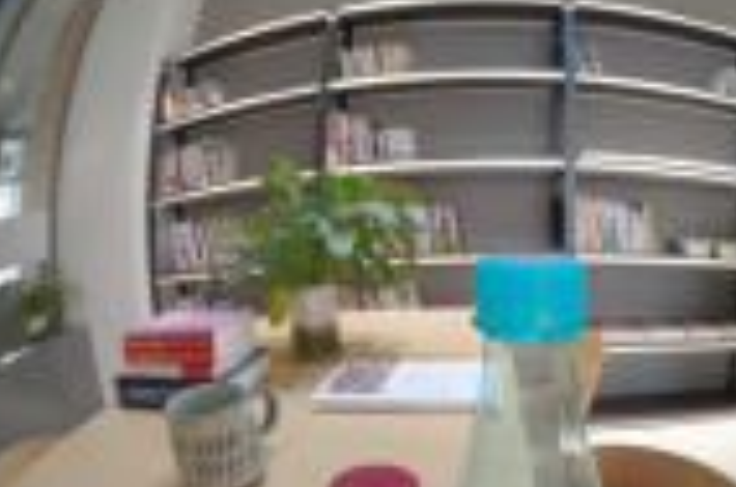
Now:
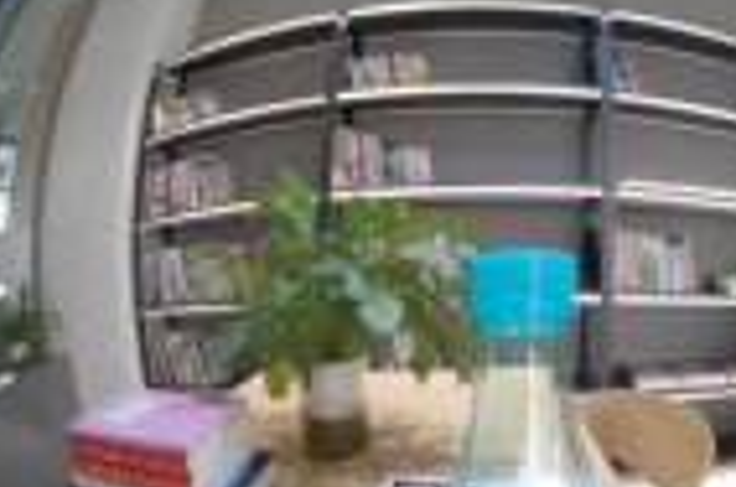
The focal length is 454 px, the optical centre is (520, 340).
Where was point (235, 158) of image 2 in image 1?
[240, 140]
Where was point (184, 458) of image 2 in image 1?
[210, 336]
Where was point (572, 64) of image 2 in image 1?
[542, 49]
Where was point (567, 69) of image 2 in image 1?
[537, 54]
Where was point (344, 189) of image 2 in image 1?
[337, 165]
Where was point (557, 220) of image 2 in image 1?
[527, 189]
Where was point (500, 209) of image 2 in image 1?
[476, 181]
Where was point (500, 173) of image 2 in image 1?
[476, 148]
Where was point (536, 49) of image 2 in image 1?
[509, 35]
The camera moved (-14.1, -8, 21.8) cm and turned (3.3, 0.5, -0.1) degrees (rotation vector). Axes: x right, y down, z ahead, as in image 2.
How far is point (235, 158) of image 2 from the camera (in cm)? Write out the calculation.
In image 1: (240, 140)
Lens distortion: too large to triangulate
Depth by eye ≈ 173.1 cm
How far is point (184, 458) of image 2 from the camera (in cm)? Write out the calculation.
In image 1: (210, 336)
Lens distortion: too large to triangulate
Depth by eye ≈ 29.9 cm
